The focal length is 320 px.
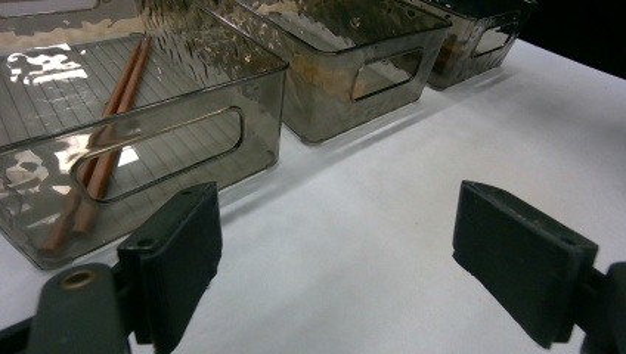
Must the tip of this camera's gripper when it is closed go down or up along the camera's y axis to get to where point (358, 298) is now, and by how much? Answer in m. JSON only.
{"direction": "down", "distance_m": 0.058}

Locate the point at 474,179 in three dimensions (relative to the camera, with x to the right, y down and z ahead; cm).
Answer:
(12.8, 0.2, 24.9)

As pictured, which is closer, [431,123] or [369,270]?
[369,270]

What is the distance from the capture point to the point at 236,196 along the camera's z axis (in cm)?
20.7

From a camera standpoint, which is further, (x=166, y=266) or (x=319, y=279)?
(x=319, y=279)

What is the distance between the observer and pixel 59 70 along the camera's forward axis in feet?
0.937

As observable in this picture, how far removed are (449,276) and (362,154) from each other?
11.0 cm

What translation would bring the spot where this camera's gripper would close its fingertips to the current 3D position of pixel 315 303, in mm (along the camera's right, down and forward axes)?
(-9, 58, 51)

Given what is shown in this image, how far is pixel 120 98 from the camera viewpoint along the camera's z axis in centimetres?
25.6

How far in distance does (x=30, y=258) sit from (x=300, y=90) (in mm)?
179

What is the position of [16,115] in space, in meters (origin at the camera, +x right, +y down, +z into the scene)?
(-0.219, -0.045, 0.236)

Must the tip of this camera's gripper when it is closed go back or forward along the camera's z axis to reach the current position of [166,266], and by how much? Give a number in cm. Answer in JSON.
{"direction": "back", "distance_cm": 4.9}

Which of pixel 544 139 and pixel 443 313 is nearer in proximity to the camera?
pixel 443 313

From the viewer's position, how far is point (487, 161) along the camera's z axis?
0.880 feet

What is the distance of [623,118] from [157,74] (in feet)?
1.642

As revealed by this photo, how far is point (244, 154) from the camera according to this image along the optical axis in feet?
0.660

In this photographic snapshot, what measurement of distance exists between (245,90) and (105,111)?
14.2cm

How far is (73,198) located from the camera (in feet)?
0.462

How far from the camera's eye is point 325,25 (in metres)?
0.393

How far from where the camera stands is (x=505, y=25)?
345 mm

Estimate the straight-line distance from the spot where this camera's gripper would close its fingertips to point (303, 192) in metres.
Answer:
0.106

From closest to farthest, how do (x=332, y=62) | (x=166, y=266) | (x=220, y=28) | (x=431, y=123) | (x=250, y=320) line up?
1. (x=166, y=266)
2. (x=250, y=320)
3. (x=332, y=62)
4. (x=220, y=28)
5. (x=431, y=123)

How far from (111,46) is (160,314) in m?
0.356

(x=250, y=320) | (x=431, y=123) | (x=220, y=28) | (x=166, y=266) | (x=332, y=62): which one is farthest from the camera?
(x=431, y=123)

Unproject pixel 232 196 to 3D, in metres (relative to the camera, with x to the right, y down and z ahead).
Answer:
(-0.051, 0.013, 0.207)

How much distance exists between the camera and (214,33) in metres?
0.235

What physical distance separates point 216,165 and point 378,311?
0.122m
